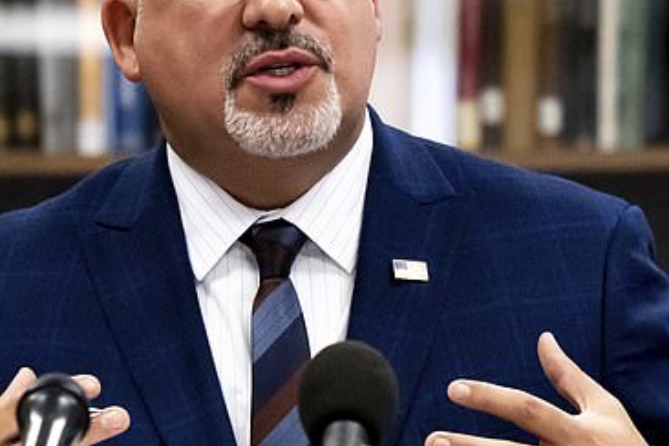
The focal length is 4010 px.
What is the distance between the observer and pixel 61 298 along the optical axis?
423 cm

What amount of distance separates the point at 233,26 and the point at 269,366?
0.37 meters

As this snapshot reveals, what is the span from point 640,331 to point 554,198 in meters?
0.33

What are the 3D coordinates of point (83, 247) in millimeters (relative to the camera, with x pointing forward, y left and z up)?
(4325, 272, -27)

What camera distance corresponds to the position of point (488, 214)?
14.0 ft

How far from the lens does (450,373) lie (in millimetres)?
4021

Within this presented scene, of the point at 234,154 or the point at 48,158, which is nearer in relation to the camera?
the point at 234,154

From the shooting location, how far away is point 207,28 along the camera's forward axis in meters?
4.16

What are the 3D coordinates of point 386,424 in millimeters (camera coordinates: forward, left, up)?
(2683, -35, -135)

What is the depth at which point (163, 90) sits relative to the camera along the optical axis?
4320 millimetres

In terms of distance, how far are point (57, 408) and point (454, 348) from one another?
147 centimetres

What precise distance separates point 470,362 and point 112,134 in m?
2.37

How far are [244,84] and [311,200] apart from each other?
20 centimetres

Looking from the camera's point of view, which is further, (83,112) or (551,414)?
(83,112)

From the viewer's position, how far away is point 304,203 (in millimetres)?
4239

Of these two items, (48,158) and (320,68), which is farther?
(48,158)

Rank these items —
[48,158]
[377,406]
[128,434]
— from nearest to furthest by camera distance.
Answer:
[377,406] < [128,434] < [48,158]

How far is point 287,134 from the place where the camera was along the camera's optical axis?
4.04m

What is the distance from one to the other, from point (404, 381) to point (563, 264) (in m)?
0.27

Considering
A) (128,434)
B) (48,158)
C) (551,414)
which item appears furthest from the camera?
(48,158)

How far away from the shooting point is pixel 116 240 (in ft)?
14.2

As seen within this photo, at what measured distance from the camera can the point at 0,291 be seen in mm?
4266

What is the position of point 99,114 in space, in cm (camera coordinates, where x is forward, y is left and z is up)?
(635, 37, 17)
